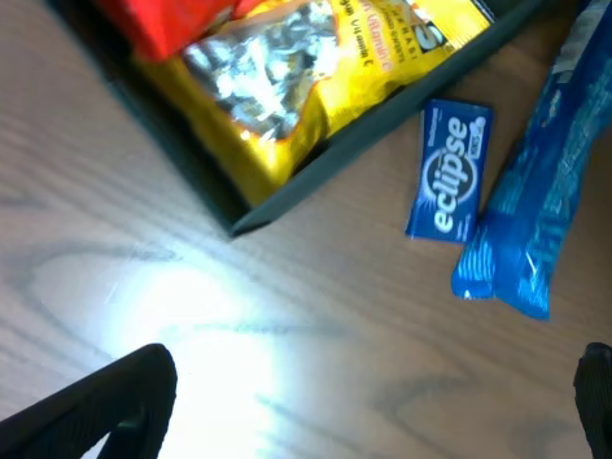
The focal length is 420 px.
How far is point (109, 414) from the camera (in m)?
0.073
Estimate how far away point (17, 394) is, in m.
0.251
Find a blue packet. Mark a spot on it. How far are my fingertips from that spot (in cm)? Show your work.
Where the fingertips would meet: pixel (368, 378), depth ≈ 9.5 cm
Blue packet: pixel (455, 122), depth ≈ 23.0 cm
Forward = object depth − fingertip depth = 23.0 − 9.5 = 13.5 cm
Right of the fingertips ≈ 4.7 cm
Down from the fingertips ≈ -9.0 cm
Total distance = √(forward² + right² + down²) = √(13.5² + 4.7² + (-9.0)²) = 16.9 cm
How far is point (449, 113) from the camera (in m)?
0.229
